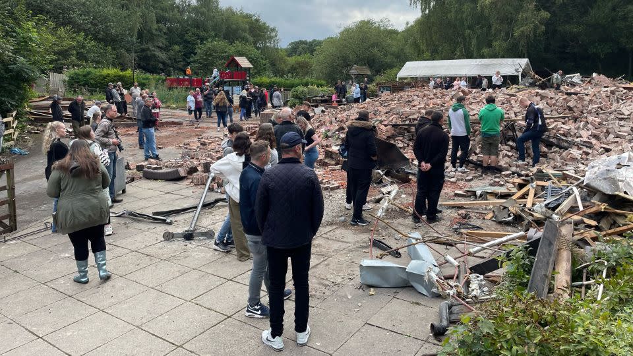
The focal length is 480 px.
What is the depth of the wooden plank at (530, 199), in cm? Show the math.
Edge pixels: (532, 188), (528, 207)
True size ~ 31.3 cm
Apparent size = sqrt((532 - 528)**2 + (207 - 188)**2) = 19 px
Distance = focal length * true size / apparent size = 480 * 31.3 / 19 = 790.7 cm
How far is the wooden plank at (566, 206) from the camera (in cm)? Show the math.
Edge pixels: (575, 194), (555, 213)
True size ~ 38.6 cm
Apparent size = sqrt((575 - 555)**2 + (213 - 194)**2) = 28 px
Distance = focal length * true size / apparent size = 480 * 38.6 / 28 = 661.7 cm
